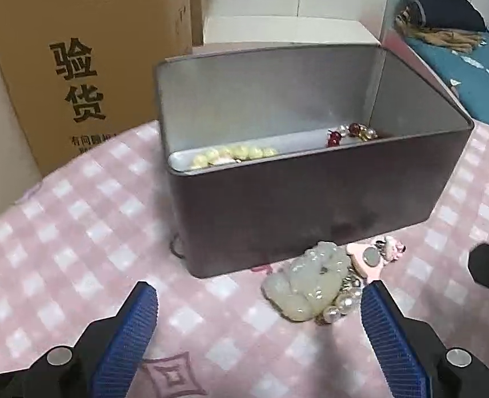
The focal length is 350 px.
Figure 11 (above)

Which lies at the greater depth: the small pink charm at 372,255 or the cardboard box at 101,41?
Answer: cardboard box
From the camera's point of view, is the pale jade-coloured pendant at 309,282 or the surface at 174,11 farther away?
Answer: surface at 174,11
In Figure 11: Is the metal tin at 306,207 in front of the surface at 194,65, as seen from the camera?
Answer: yes
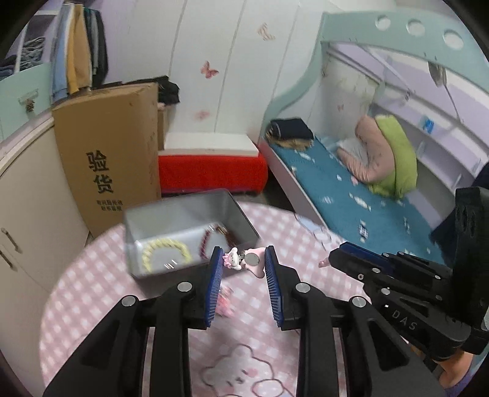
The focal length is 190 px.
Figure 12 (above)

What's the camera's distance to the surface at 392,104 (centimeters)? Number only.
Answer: 127.4
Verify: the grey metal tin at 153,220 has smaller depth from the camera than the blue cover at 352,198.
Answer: yes
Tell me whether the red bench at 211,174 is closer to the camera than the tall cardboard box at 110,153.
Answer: no
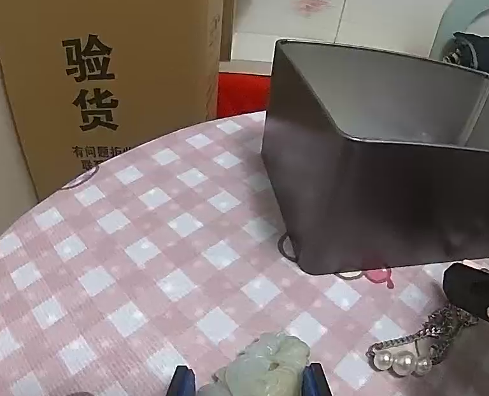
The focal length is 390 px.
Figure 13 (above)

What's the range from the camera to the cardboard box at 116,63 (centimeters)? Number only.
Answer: 73.0
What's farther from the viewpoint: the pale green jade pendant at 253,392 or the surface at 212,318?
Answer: surface at 212,318
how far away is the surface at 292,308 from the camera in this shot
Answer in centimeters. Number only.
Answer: 15.2
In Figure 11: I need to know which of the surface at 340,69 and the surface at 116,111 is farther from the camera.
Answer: surface at 116,111
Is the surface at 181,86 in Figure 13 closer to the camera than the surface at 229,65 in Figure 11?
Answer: no
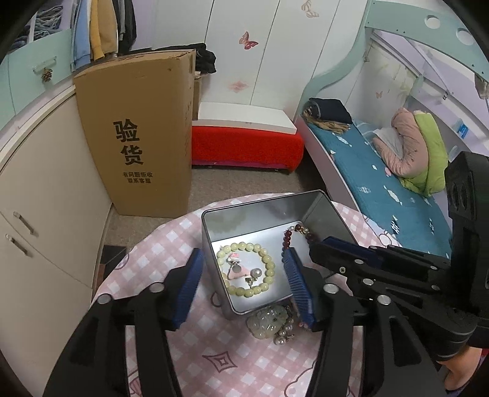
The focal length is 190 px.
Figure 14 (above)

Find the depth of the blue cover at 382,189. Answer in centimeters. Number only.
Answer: 90.1
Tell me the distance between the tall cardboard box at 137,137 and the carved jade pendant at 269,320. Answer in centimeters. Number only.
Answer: 74.8
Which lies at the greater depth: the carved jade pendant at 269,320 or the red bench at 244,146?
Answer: red bench
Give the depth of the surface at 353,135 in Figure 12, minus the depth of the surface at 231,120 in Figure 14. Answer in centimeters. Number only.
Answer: 67.6
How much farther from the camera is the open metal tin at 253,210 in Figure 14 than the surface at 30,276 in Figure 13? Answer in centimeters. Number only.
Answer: 4.5
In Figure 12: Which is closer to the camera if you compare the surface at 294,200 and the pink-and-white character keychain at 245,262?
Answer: pink-and-white character keychain at 245,262
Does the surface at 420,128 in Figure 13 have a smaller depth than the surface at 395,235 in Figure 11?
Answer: no
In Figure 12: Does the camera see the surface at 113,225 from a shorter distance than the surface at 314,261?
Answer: no
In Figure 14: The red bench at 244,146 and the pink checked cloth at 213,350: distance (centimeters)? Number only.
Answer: 115.8
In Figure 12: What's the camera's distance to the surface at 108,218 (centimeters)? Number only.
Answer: 82.3
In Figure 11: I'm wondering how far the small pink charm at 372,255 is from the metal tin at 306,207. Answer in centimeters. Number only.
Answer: 5.0
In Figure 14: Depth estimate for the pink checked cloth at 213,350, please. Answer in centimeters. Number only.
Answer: 14.6
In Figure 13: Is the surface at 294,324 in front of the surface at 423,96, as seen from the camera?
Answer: yes
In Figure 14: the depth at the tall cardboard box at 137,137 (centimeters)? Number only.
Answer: 62.5
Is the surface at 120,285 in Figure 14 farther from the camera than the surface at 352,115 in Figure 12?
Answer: no
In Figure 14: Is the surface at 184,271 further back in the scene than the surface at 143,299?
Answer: yes
